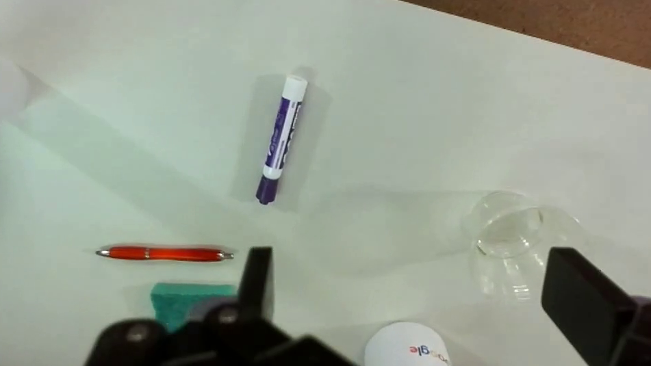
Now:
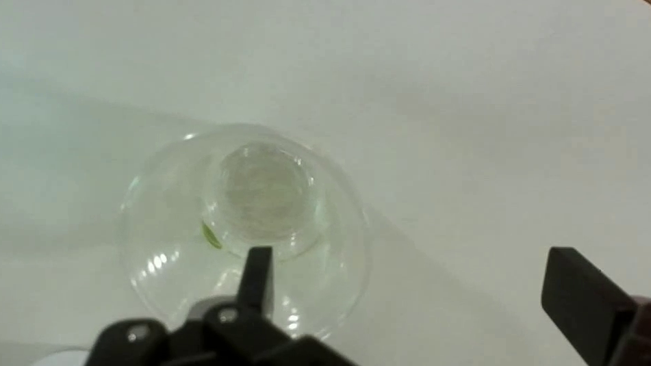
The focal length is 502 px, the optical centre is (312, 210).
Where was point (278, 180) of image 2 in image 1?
[509, 214]
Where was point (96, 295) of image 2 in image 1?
[410, 291]
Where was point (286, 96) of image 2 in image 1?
[511, 172]
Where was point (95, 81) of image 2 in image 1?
[410, 184]
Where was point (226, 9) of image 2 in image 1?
[478, 137]
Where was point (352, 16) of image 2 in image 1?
[545, 127]
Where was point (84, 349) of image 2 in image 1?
[403, 321]
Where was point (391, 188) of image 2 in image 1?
[573, 206]
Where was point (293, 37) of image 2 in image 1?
[514, 143]
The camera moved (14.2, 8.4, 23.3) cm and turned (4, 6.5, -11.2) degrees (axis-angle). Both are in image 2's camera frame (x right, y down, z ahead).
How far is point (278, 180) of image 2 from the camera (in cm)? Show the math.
In image 1: (509, 214)
Lens distortion: small
With the camera's turn undone = (509, 214) rotated by (-4, -6.5, 11.2) degrees = (439, 280)
Disparity in x = 439 - 278 = 161 px
Pixels from centre = 439 - 312 = 127 px
Depth = (focal length × move right - pixels from centre × move ahead) / disparity = (502 × 14.2 - 127 × 23.3) / 161 = (7128.4 - 2959.1) / 161 = 4169.3 / 161 = 25.9 cm
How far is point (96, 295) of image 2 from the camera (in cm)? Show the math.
In image 1: (410, 291)
Lens distortion: small
With the camera's turn undone = (410, 291) rotated by (-4, -6.5, 11.2) degrees = (332, 338)
Disparity in x = 332 - 96 = 236 px
Pixels from centre = 332 - 312 = 20 px
Depth = (focal length × move right - pixels from centre × move ahead) / disparity = (502 × 14.2 - 20 × 23.3) / 236 = (7128.4 - 466) / 236 = 6662.4 / 236 = 28.2 cm
